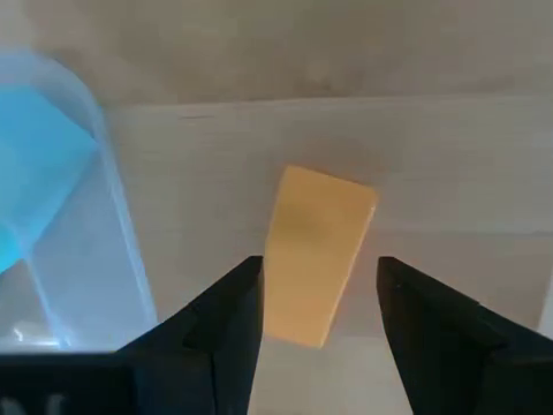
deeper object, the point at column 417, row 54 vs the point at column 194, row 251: The point at column 194, row 251
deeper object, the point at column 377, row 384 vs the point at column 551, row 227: The point at column 377, row 384
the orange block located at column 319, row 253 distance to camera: 12 centimeters
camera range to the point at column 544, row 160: 11 centimeters
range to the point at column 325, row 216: 12 centimeters
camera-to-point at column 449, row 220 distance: 12 centimeters
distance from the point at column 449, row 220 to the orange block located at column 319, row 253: 5 centimeters
